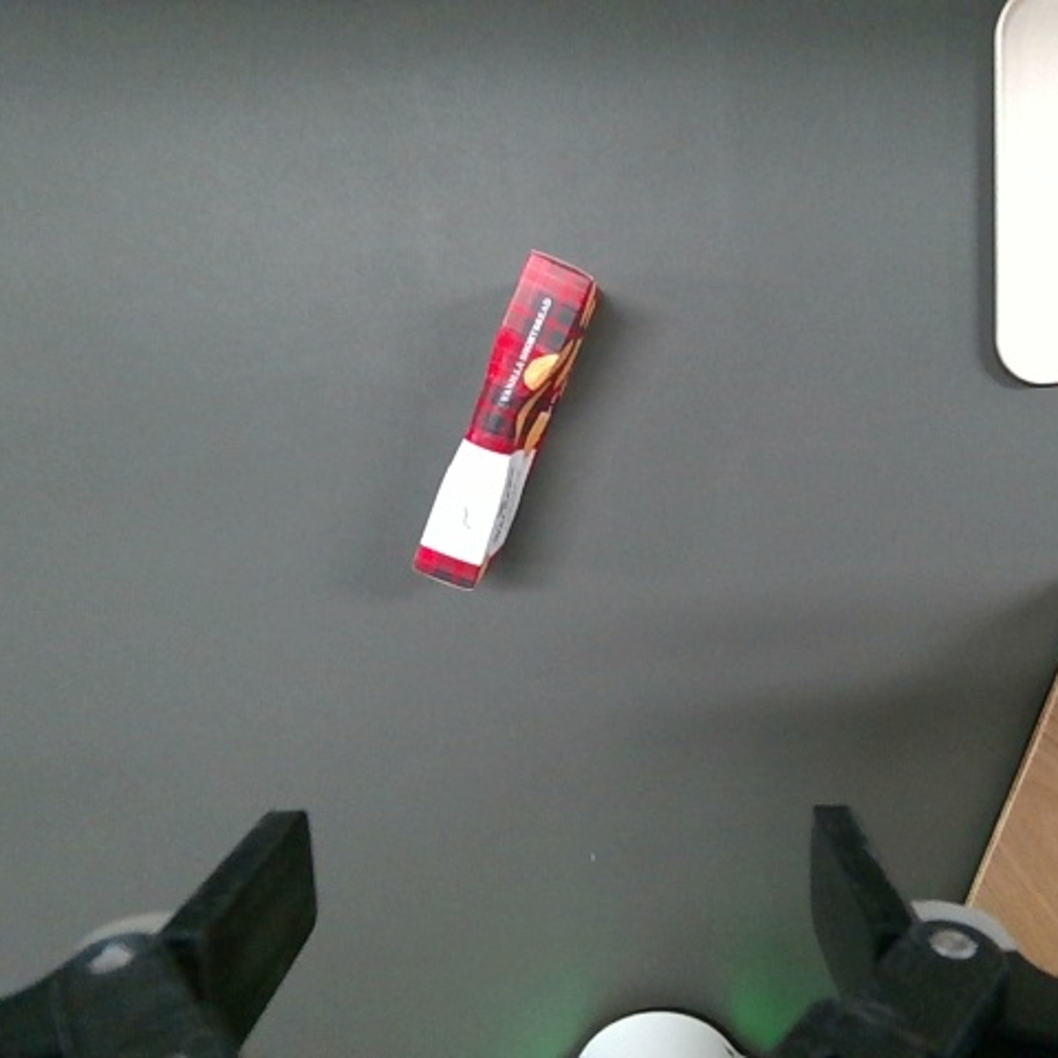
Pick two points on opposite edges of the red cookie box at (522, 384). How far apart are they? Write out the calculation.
Physical span ≈ 22.1 cm
Opposite edges: (446, 583), (568, 265)
Span in pixels = √((568 − 446)² + (583 − 265)²) = 341 px
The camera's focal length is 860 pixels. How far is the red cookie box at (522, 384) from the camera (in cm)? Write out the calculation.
Distance = focal length × physical span / span in pixels = 860 × 22.1 / 341 = 55.7 cm
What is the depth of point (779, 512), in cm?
63.5
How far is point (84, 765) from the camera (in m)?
0.672
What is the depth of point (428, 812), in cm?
67.9
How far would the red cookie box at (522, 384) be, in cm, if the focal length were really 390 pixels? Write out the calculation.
Distance = focal length × physical span / span in pixels = 390 × 22.1 / 341 = 25.3 cm
